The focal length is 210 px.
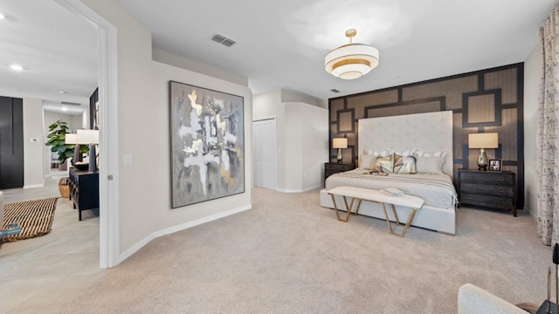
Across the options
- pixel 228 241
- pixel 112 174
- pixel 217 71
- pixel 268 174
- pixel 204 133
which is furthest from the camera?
pixel 268 174

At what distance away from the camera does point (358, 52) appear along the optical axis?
2.60 meters

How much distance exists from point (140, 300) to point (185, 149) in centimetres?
199

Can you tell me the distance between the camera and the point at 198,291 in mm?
1854

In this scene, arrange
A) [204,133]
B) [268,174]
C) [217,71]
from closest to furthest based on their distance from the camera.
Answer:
[204,133]
[217,71]
[268,174]

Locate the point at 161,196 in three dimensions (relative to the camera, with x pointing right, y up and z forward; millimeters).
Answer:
(-1671, -561, 3025)

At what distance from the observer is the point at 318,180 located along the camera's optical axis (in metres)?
6.49

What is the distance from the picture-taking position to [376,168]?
4863mm

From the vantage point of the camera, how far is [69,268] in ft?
7.26

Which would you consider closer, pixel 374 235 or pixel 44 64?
pixel 374 235

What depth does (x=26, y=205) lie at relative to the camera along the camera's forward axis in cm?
437

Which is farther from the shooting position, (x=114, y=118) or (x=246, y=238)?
(x=246, y=238)

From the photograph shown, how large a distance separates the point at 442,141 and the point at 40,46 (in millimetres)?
7479

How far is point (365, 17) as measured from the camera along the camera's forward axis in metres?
2.61

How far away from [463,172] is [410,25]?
9.89 ft

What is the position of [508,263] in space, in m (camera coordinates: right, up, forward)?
(2.38, -1.11, 2.22)

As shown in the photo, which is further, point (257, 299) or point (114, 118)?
point (114, 118)

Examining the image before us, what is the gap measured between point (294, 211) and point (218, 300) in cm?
249

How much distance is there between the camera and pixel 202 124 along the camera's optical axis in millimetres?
3432

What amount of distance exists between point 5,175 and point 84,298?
754 cm

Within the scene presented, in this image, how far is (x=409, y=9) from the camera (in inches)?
97.2

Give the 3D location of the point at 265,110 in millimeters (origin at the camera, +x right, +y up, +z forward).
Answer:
(-391, 1350, 6191)

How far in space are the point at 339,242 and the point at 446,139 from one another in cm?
376
